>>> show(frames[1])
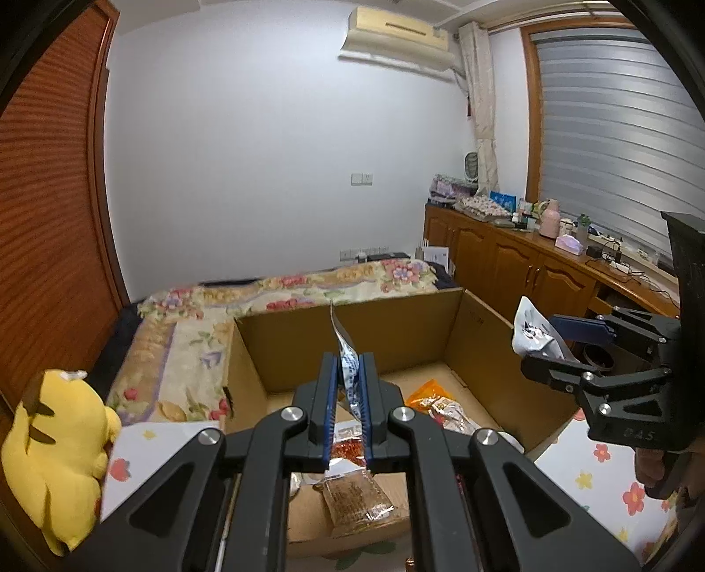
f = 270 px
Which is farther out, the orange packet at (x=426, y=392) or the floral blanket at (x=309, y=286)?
The floral blanket
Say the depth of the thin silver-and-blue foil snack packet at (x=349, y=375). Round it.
Approx. 11 centimeters
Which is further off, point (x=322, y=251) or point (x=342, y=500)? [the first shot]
Point (x=322, y=251)
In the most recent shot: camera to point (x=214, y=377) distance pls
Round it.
Approx. 69 centimeters
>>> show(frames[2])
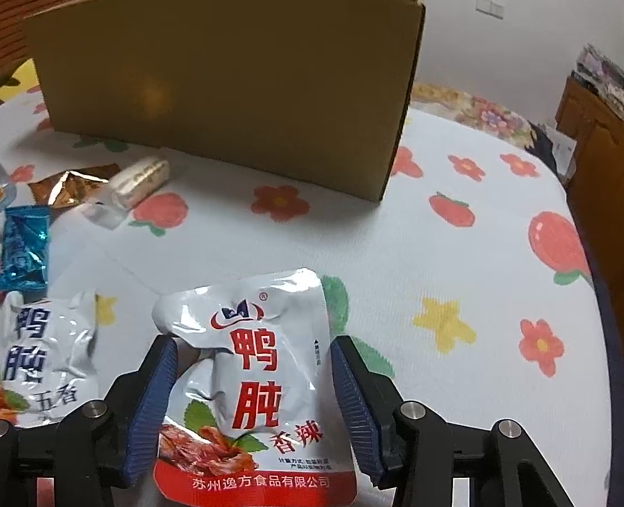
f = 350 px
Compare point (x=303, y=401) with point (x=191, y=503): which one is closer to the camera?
Point (x=191, y=503)
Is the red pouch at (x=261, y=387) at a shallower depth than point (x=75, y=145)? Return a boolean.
True
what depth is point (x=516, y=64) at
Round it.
Approx. 154 centimeters
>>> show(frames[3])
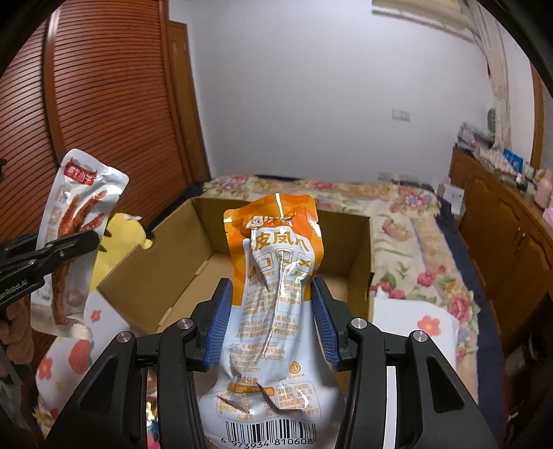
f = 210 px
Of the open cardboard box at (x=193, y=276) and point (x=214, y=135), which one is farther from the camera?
Point (x=214, y=135)
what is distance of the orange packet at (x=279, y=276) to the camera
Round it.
Approx. 10 centimeters
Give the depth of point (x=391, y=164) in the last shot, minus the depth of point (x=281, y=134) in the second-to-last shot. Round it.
148 centimeters
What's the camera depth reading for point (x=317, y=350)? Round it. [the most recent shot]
Approx. 8 centimeters
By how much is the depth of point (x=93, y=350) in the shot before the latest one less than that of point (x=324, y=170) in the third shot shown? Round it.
182 centimeters
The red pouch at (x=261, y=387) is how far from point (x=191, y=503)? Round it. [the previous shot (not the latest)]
Approx. 4 centimeters
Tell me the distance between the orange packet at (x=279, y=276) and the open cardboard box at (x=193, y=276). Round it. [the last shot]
Approx. 31 centimeters
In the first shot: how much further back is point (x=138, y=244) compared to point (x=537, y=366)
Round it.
Approx. 139 centimeters
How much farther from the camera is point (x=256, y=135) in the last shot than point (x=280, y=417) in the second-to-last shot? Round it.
182 centimeters
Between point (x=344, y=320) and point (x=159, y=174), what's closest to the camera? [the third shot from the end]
Point (x=344, y=320)
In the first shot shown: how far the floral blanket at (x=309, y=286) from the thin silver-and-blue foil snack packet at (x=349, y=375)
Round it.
Approx. 111 centimeters
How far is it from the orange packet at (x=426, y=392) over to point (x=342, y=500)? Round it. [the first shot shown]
Approx. 18 centimeters
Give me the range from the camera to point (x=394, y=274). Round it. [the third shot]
Approx. 64 centimeters
